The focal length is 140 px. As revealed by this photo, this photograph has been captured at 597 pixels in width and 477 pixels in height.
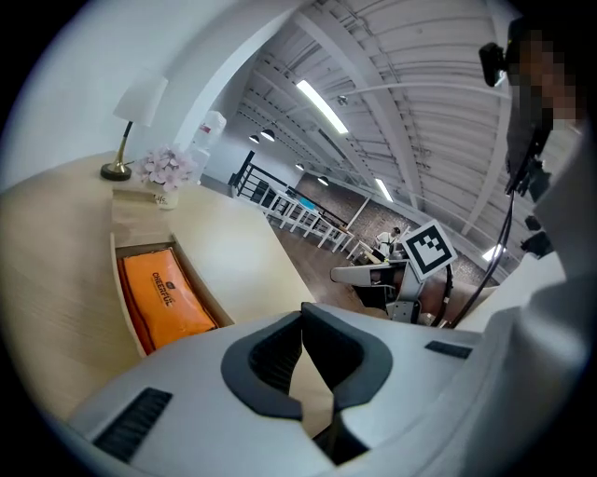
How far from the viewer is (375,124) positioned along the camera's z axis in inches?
103.24

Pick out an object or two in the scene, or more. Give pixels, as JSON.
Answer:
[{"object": "pack", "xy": [169, 297]}]

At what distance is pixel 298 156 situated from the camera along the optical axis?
5416 millimetres

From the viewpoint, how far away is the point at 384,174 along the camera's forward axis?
432.5 centimetres

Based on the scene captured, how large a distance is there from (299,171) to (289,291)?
19.644ft

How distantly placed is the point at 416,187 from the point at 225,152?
6580 millimetres

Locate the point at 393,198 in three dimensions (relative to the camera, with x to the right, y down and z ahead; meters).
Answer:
(3.669, -1.556, 4.852)

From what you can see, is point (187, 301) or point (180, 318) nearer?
point (180, 318)

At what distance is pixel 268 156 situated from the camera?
196.59 inches

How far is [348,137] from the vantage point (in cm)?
372.5

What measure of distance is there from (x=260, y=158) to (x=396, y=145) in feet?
14.905

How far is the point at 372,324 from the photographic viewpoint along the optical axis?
68 mm

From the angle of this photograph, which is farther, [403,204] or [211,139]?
[403,204]

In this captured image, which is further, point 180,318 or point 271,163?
point 271,163

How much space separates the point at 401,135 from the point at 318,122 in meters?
2.216

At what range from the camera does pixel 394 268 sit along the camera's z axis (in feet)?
0.599

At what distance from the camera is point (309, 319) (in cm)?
9.3

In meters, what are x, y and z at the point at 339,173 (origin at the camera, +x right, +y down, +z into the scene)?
(1.656, -2.741, 5.539)
